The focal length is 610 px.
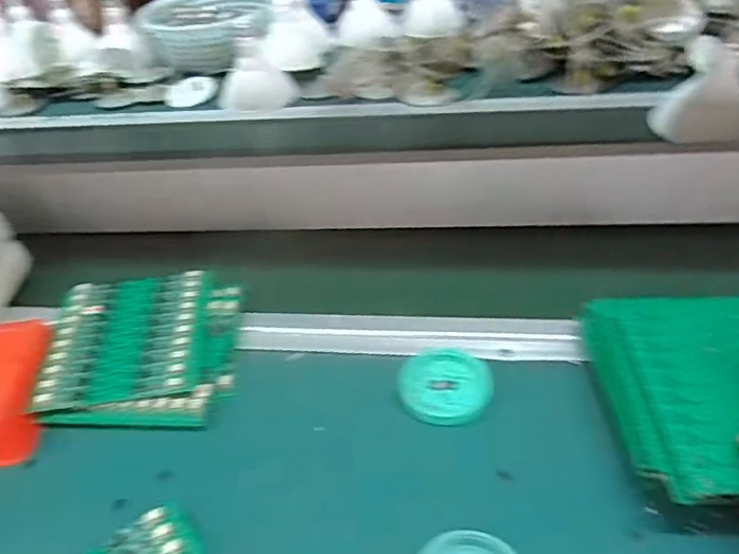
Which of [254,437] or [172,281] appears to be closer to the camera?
[254,437]

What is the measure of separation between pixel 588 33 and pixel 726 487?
2.277 ft

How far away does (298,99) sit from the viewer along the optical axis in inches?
35.45

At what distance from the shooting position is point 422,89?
2.915ft

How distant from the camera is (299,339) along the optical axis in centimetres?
52.6

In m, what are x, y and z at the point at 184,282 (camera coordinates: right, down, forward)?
(-0.170, 0.005, 0.553)

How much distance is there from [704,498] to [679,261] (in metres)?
0.350

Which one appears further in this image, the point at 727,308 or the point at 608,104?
the point at 608,104

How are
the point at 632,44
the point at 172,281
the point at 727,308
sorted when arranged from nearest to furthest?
the point at 727,308 < the point at 172,281 < the point at 632,44

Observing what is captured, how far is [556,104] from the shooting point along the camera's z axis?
0.827 meters

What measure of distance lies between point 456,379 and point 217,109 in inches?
25.43

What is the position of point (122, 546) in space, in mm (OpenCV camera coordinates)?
(-156, 170, 379)

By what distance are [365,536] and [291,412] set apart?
0.365ft

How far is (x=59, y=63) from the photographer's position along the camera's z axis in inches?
43.66

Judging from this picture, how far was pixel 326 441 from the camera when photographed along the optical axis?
48.7 centimetres

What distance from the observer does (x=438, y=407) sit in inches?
17.92

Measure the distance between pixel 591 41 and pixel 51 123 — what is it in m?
0.849

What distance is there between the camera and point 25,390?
0.475 meters

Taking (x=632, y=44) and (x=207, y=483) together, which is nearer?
(x=207, y=483)

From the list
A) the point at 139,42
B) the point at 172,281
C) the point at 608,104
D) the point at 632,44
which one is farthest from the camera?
the point at 139,42

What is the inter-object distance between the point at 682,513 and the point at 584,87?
63.3cm

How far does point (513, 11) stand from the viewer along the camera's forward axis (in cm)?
95.5

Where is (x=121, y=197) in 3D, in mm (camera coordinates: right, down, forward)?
(-301, -97, 727)
